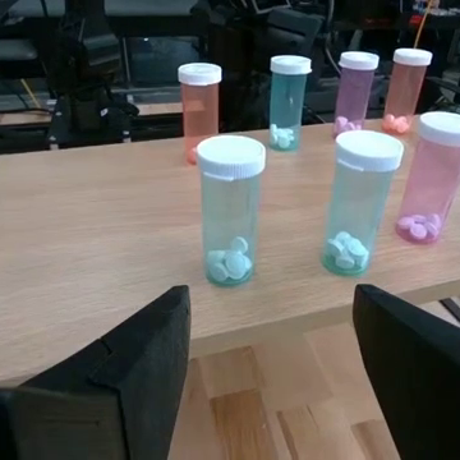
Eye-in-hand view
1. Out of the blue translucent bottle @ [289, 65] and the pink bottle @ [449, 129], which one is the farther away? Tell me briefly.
The blue translucent bottle, I'd say.
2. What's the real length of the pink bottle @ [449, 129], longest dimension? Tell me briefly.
About 2.6 inches.
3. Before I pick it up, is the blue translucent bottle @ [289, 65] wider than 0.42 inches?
Yes
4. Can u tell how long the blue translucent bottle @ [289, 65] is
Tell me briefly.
Looks like 2.5 inches.
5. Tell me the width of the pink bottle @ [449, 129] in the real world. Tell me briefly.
roughly 0.9 inches
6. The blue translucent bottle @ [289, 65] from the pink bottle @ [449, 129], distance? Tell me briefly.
Around 4.9 inches, point to point.
